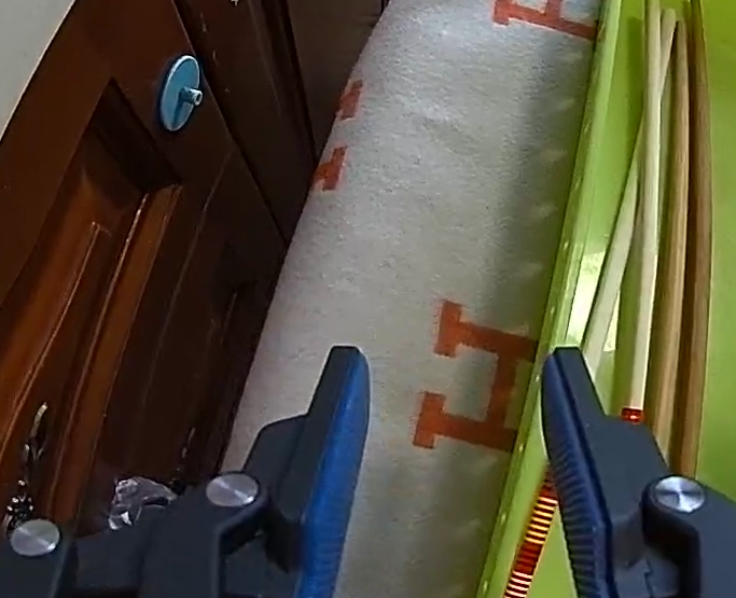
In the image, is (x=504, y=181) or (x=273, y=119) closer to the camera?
(x=504, y=181)

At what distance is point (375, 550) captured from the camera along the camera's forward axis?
7.30 inches

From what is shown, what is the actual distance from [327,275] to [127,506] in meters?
0.236

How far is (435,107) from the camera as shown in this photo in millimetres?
215

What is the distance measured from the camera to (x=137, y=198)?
0.312 m

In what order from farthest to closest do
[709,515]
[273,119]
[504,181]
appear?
[273,119] > [504,181] > [709,515]

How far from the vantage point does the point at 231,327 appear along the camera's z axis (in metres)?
0.485

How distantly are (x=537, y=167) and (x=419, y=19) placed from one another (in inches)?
2.77

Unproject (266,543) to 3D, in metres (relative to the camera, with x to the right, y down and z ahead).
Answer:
(-0.013, 0.032, 0.081)

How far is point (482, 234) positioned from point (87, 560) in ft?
0.515

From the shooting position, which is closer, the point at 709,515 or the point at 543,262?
the point at 709,515

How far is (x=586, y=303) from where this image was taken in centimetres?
19.7

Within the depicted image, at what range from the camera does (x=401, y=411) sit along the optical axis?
0.638 ft

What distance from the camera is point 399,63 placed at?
221 millimetres

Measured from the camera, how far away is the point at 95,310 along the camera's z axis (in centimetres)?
29.6

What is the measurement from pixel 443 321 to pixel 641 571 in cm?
13.3

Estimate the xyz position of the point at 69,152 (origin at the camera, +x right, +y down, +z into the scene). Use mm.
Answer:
(-111, -50, 223)

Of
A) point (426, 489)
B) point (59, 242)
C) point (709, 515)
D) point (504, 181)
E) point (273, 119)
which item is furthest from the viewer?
point (273, 119)

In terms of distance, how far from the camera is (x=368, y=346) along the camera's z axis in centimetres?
19.9

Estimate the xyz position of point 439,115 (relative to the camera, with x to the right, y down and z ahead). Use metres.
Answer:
(0.023, -0.061, 0.214)

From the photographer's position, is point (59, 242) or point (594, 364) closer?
point (594, 364)

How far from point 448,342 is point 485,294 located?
1.9 cm

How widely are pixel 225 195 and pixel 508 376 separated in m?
0.262
